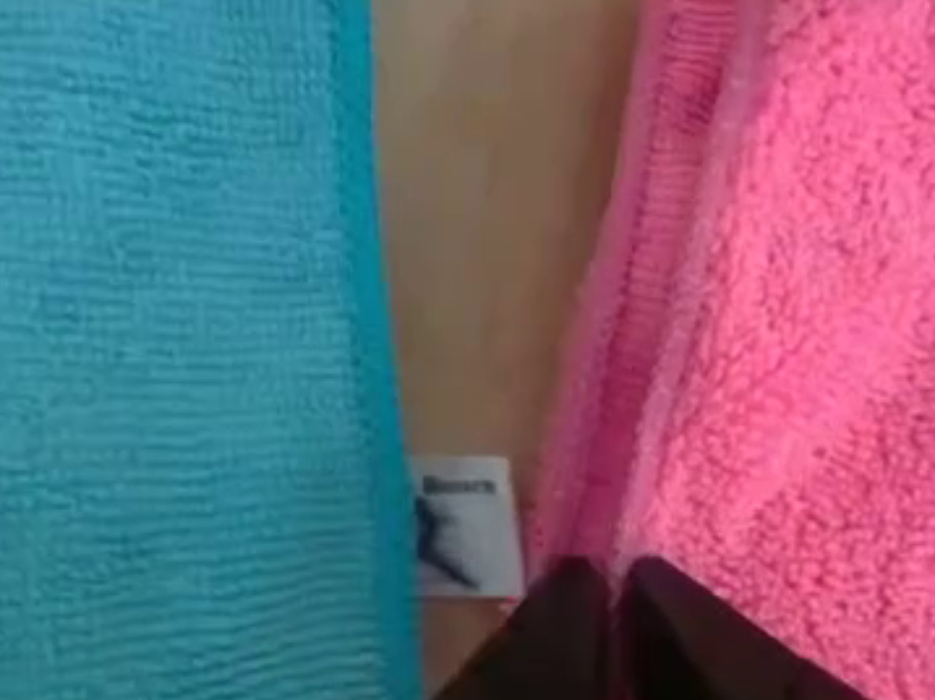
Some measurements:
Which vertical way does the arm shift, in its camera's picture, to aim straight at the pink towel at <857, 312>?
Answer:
up
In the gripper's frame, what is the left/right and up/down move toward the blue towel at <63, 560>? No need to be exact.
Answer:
7cm to the left, 1cm up
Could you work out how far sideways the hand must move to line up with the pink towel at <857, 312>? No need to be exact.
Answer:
4cm to the right
